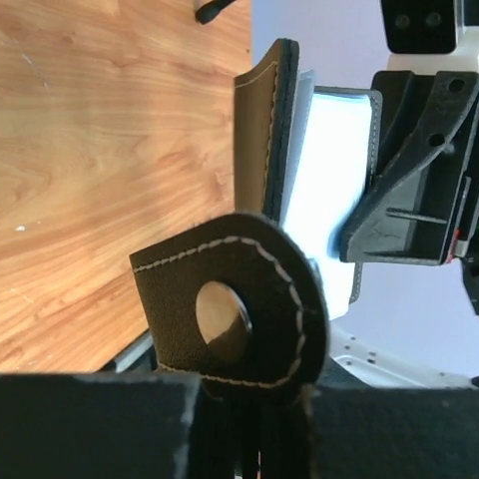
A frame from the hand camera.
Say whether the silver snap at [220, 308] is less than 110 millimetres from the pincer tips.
Yes.
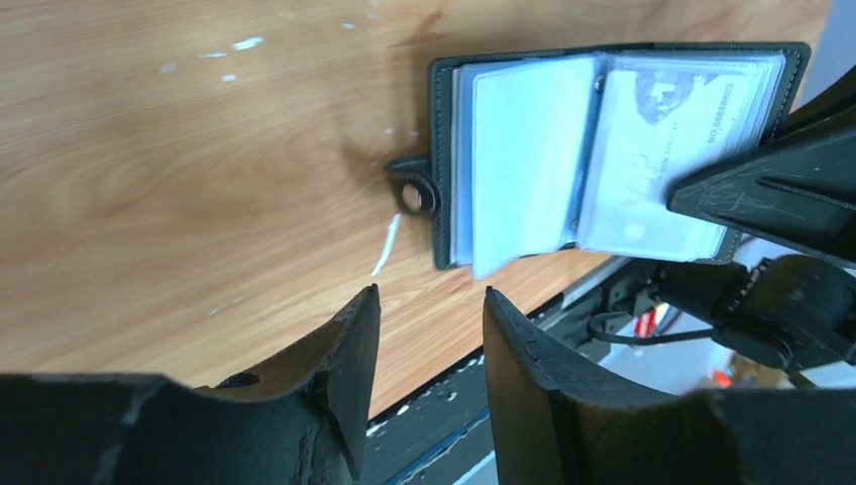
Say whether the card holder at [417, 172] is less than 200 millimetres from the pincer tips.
Yes.
